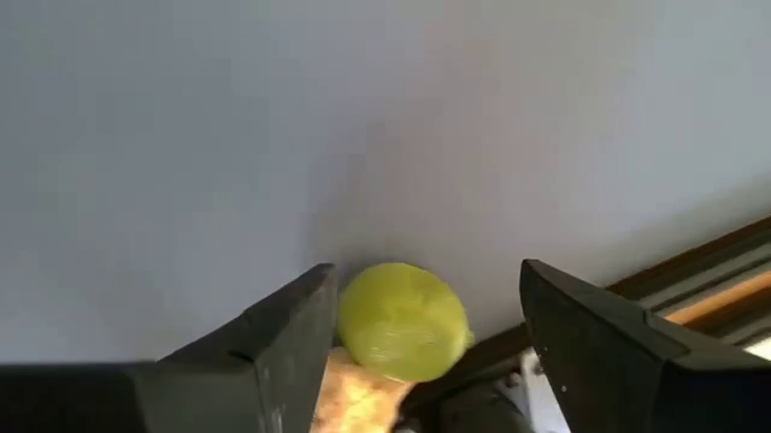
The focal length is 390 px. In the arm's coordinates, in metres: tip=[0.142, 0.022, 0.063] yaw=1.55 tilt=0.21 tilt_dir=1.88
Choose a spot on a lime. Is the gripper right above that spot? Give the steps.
Lime: pixel (401, 321)
Where the gripper would land: (377, 210)
Gap right in the image ≈ 0.005 m
Gap up in the image ≈ -0.041 m
Image right, in the arm's axes = (cos(yaw), sin(yaw)) = (cos(1.55), sin(1.55)) = (0.021, 1.000)
Image up, in the arm's axes = (-sin(yaw), cos(yaw)) = (-1.000, 0.021)
Move = gap right × image right + gap up × image up = 0.005 × (0.021, 1.000) + (-0.041) × (-1.000, 0.021) = (0.041, 0.004) m
Goal = tip + move = (0.142, 0.022) + (0.041, 0.004) = (0.183, 0.026) m
Distance to move = √(0.041² + 0.004²) = 0.041 m
Lined up (within 0.02 m)? 0.041 ≥ 0.02, so no
